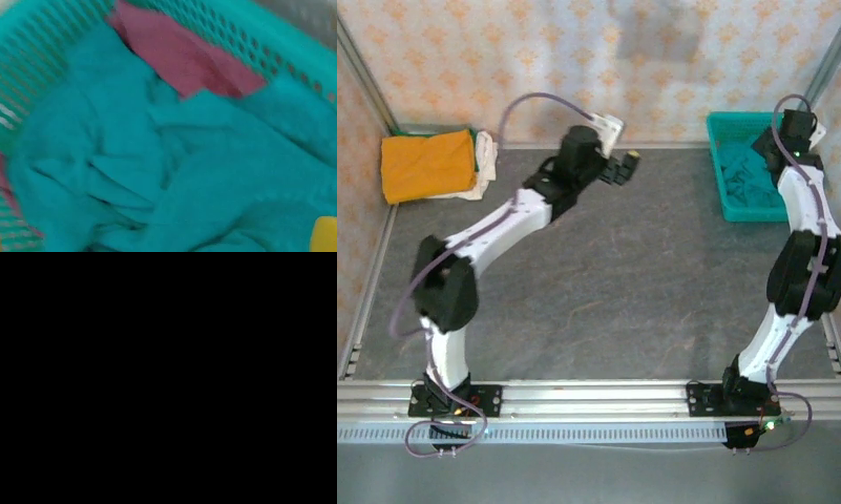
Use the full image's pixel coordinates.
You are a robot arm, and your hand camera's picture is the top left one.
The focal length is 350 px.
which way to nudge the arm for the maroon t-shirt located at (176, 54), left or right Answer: right
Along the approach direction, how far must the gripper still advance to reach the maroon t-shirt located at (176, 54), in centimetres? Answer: 22.0 cm
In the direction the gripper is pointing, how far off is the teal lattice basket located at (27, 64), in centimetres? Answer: 24.1 cm
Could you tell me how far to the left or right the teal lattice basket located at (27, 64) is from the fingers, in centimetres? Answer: left by 12.0 cm
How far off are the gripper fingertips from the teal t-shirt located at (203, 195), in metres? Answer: 0.147 m
